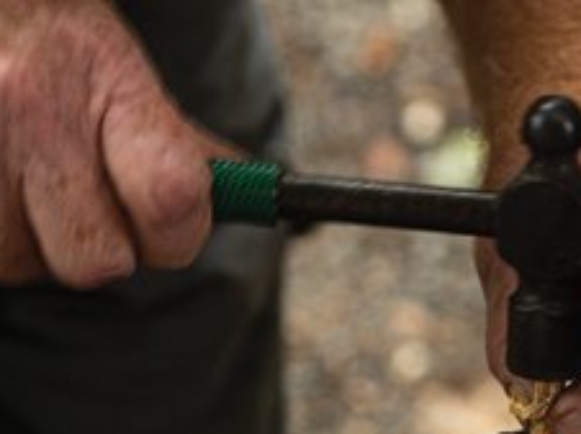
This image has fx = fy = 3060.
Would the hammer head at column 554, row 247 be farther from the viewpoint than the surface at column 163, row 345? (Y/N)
N
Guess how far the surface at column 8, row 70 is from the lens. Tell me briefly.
Somewhere near 889mm.
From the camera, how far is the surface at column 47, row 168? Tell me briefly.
It's 895mm away.
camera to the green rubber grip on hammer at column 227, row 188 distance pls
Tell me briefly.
It's about 911mm away.
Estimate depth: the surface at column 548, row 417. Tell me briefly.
It's roughly 947mm from the lens.
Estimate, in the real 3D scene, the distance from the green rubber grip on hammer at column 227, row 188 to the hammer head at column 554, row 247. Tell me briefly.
Close to 101mm.
